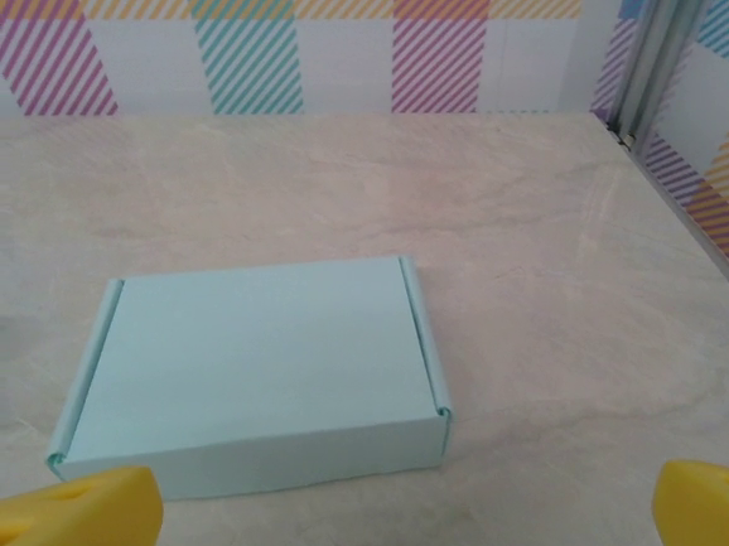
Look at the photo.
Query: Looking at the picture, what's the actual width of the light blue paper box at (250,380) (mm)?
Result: approx. 106 mm
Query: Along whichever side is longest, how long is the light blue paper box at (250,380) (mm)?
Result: approx. 152 mm
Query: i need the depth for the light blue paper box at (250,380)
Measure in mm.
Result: approx. 206 mm
